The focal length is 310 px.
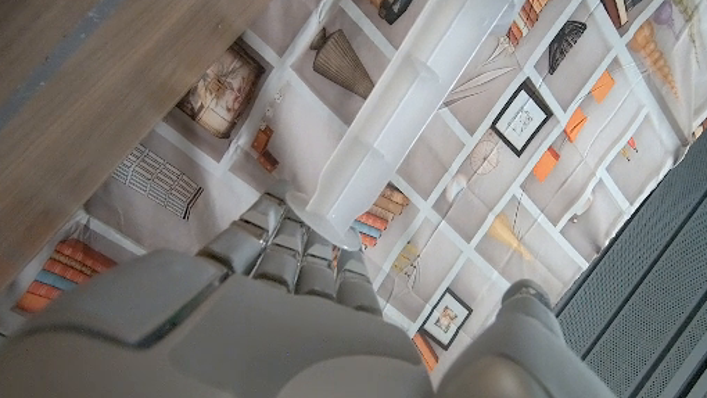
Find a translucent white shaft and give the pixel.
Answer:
(398, 104)

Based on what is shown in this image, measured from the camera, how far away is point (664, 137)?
715mm

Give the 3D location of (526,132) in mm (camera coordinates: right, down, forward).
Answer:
(360, -126, 640)

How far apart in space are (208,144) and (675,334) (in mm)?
1597

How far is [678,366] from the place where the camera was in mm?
992

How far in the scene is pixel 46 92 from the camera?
0.838ft

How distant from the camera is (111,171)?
469mm

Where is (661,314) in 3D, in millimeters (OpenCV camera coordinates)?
(1191, 412, 1128)

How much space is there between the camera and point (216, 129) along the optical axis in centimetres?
51.7

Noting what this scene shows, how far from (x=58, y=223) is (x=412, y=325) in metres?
0.627

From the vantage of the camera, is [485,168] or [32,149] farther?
[485,168]

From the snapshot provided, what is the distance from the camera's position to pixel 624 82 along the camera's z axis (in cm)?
67.0

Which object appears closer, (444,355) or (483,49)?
(483,49)

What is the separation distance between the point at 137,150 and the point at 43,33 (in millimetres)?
315

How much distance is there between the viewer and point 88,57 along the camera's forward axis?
26.6 cm

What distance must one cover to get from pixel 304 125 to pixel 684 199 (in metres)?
1.721

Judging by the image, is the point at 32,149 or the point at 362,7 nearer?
the point at 32,149

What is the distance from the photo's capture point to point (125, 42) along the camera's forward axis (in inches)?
11.50
